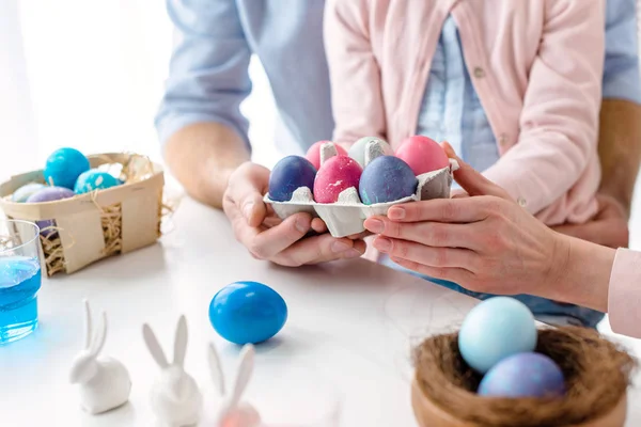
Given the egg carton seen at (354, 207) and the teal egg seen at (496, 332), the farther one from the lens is the egg carton.
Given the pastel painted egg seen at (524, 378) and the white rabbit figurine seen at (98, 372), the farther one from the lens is the white rabbit figurine.
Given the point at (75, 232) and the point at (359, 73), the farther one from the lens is the point at (359, 73).
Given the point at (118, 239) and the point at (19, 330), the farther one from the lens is the point at (118, 239).
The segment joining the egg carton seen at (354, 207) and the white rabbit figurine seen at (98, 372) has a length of 0.264 m.
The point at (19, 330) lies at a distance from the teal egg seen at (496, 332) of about 0.418 m.
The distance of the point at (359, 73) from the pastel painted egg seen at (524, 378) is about 0.650 m.
